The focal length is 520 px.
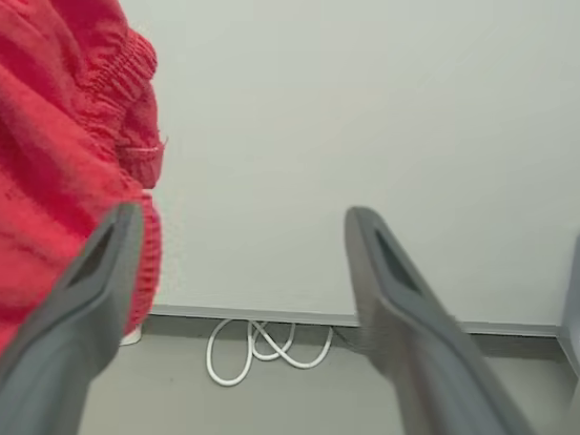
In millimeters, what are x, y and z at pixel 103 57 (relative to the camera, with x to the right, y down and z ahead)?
(-59, -51, 157)

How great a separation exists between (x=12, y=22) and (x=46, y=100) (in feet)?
0.069

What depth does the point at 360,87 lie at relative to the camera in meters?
0.621

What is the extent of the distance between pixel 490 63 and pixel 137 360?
0.668m

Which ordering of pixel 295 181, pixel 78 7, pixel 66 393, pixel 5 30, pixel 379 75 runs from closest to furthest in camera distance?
1. pixel 66 393
2. pixel 5 30
3. pixel 78 7
4. pixel 379 75
5. pixel 295 181

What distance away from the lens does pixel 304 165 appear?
0.677m

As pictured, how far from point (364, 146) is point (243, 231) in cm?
21.2

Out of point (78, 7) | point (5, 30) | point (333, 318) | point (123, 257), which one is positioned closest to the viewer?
point (123, 257)

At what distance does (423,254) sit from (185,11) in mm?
443

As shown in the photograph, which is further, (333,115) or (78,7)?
(333,115)

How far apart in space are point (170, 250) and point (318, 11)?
401 mm

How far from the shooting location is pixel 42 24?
132 mm

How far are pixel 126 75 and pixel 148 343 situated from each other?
764 millimetres

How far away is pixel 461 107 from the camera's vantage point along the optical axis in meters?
0.619

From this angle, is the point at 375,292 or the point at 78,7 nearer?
the point at 375,292

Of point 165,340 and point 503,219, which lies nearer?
point 503,219

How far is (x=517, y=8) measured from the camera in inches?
22.07

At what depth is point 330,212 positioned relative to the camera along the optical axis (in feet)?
2.313

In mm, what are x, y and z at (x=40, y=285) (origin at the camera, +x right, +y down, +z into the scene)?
(-66, 18, 130)

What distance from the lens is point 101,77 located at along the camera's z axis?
6.18 inches

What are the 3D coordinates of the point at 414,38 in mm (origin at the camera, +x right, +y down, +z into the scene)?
(140, -204, 587)

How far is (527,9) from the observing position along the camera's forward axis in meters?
0.560

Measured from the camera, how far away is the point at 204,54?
24.56 inches
